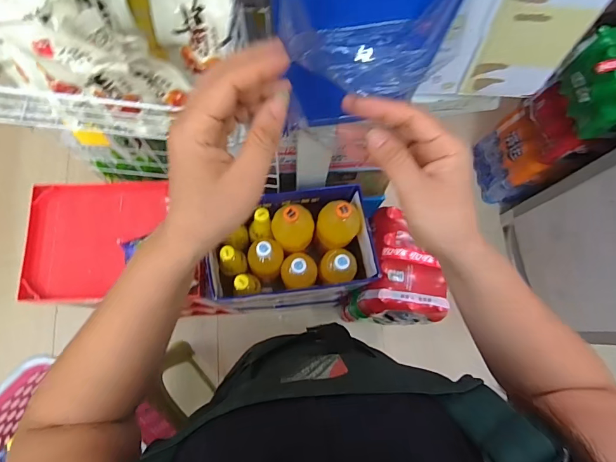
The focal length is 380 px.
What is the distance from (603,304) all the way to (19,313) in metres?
2.116

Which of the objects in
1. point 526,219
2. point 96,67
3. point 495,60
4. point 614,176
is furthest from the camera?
point 526,219

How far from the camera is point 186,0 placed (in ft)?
1.011

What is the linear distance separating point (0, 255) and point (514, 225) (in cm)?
200.9

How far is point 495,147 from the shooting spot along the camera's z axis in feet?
4.876

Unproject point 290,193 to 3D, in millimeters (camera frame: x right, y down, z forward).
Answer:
(-38, -80, 821)

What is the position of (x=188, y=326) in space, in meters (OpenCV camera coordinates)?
(-0.431, 0.342, 1.351)

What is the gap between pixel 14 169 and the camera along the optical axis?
151.6 cm

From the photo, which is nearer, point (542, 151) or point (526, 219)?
point (542, 151)

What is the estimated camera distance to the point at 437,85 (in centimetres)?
54.6

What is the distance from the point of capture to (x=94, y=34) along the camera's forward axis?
0.295 m

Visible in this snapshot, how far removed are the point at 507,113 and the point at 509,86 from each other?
991 millimetres

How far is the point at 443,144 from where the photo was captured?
279 mm

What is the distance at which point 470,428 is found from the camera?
238 mm

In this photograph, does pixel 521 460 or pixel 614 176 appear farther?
pixel 614 176

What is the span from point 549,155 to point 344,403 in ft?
4.232

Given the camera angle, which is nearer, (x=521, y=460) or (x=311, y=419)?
(x=521, y=460)

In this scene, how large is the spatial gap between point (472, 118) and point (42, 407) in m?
1.529

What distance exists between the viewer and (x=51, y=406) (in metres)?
0.289

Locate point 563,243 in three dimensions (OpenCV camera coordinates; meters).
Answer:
(0.817, 0.040, 1.282)

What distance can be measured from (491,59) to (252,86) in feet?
1.283

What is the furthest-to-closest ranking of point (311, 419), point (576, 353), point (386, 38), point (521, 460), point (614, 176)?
point (614, 176), point (386, 38), point (576, 353), point (311, 419), point (521, 460)

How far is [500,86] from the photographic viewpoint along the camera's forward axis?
0.534 meters
